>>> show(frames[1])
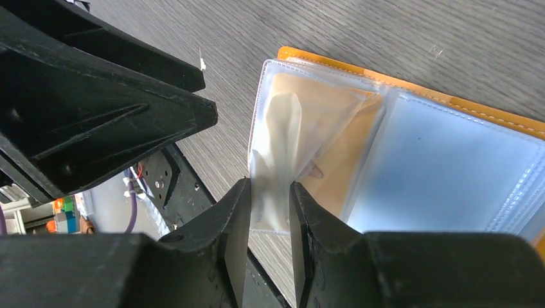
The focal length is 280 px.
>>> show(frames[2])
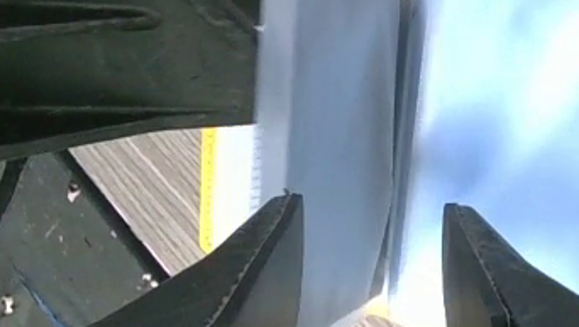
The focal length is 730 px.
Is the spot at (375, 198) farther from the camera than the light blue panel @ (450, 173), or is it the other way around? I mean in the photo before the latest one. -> the spot at (375, 198)
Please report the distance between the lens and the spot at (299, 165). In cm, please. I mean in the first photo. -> 14.2 centimeters
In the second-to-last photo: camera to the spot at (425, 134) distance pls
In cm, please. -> 11.9 centimeters
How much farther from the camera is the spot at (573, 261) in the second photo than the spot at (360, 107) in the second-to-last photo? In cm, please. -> 2.8 centimeters
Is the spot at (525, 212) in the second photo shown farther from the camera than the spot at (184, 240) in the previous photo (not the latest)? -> yes
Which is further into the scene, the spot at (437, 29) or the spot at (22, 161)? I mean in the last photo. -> the spot at (22, 161)
